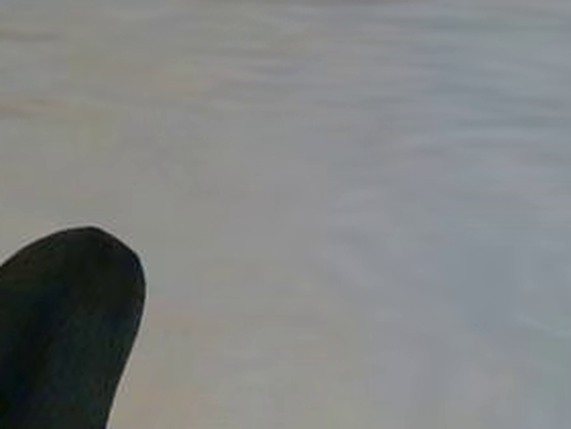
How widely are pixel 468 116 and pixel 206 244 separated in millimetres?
192

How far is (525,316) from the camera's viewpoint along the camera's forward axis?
1.253 ft

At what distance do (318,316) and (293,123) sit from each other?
0.182m

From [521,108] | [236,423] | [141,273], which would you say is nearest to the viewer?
[141,273]

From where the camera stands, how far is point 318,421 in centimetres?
34.7

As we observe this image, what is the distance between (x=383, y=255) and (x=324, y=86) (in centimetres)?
18.9

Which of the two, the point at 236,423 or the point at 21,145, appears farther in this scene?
the point at 21,145

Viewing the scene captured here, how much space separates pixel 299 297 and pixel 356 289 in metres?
0.028

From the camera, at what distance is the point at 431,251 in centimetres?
42.5

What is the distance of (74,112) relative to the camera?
591mm

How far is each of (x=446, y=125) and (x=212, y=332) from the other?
216 millimetres

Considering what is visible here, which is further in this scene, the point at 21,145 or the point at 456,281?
the point at 21,145

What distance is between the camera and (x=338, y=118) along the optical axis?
1.777 ft

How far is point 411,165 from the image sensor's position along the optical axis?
19.25 inches

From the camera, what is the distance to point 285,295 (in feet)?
1.352

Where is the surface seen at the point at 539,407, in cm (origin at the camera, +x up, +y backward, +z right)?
(-8.1, -34.0, 10.6)

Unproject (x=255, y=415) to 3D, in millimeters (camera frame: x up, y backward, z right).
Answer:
(-85, -353, -12)

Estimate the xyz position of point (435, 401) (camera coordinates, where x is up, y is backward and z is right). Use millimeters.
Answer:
(-79, -349, 64)

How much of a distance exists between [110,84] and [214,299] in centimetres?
26.5

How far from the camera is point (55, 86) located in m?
0.628

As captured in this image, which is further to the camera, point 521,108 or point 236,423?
point 521,108

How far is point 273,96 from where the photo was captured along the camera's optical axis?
578mm

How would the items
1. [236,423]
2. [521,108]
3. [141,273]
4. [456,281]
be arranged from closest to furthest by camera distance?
[141,273] → [236,423] → [456,281] → [521,108]
